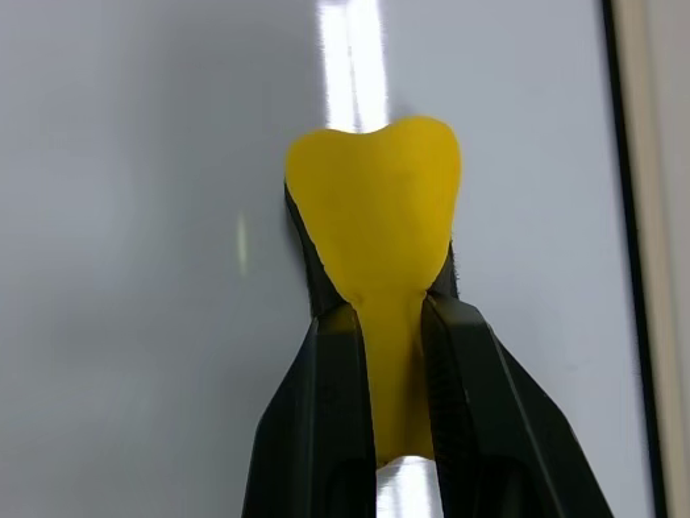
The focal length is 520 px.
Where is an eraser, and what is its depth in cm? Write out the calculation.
Position in the image: (373, 237)
Endpoints: (368, 133), (414, 449)
Apparent span = √((414 − 368)² + (449 − 133)²) = 319 px
Physical span ≈ 6.1 cm
Depth = focal length × physical span ÷ apparent span = 520 × 6.1 ÷ 319 = 9.9 cm
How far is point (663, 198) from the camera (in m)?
0.125
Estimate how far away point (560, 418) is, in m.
0.068
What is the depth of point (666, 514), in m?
0.127
